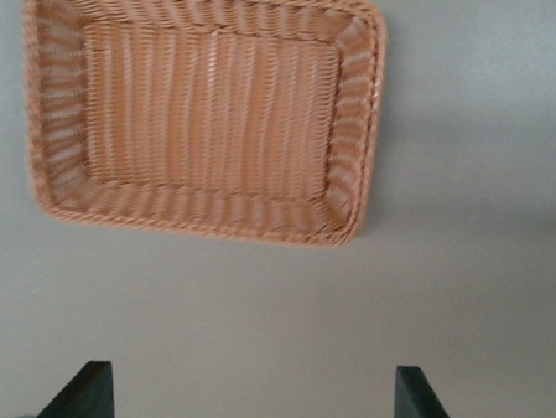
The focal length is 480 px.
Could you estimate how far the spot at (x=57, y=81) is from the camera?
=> ~0.491 meters
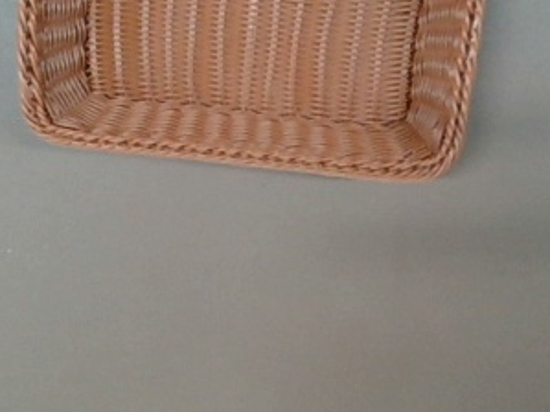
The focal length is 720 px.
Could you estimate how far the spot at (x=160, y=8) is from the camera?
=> ~0.589 meters
